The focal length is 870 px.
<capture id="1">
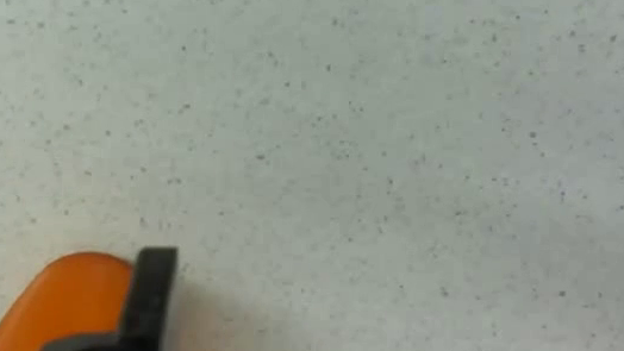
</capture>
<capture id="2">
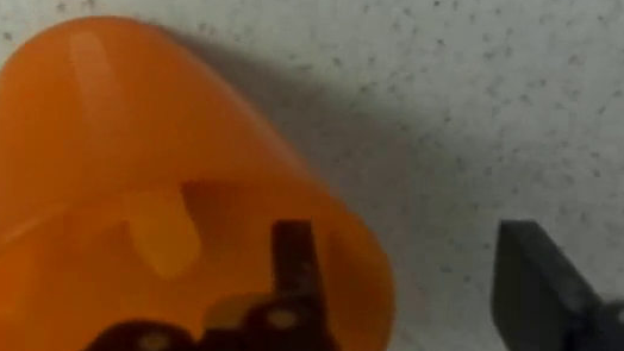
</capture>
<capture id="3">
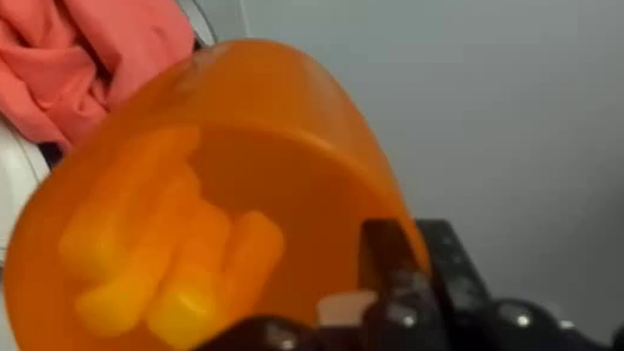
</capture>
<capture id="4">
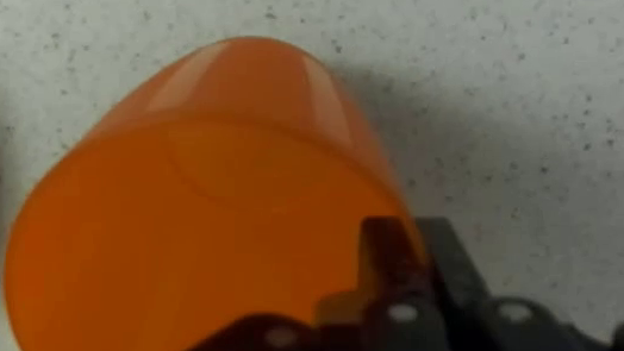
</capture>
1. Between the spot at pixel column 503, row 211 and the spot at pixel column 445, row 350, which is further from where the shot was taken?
Measured from the camera, the farther of the spot at pixel column 445, row 350 and the spot at pixel column 503, row 211 is the spot at pixel column 503, row 211.
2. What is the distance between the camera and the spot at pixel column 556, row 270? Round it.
The depth of the spot at pixel column 556, row 270 is 12 in.
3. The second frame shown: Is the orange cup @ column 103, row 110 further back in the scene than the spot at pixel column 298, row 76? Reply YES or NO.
NO
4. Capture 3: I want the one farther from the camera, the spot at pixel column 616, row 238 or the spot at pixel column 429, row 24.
Ranking the spot at pixel column 616, row 238 and the spot at pixel column 429, row 24 by depth, the farther comes out as the spot at pixel column 429, row 24.
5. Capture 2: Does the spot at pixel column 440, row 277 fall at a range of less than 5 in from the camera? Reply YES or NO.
NO
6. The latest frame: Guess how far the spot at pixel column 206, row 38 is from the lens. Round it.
The depth of the spot at pixel column 206, row 38 is 10 in.
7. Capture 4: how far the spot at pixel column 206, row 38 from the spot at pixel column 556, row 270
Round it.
Going straight from the spot at pixel column 206, row 38 to the spot at pixel column 556, row 270 covers 5 in.
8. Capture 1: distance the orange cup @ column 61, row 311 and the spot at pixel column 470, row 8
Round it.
Straight-line distance, the orange cup @ column 61, row 311 to the spot at pixel column 470, row 8: 7 in.
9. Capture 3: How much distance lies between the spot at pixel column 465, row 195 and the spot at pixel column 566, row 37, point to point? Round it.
As the crow flies, the spot at pixel column 465, row 195 to the spot at pixel column 566, row 37 is 8 in.
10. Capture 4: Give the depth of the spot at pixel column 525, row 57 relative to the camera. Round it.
The depth of the spot at pixel column 525, row 57 is 10 in.
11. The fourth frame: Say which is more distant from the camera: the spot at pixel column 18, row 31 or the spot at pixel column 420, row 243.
Given the spot at pixel column 18, row 31 and the spot at pixel column 420, row 243, the farther one from the lens is the spot at pixel column 18, row 31.
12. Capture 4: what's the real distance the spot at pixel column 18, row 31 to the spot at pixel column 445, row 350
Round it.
The spot at pixel column 18, row 31 and the spot at pixel column 445, row 350 sit about 7 in from each other.
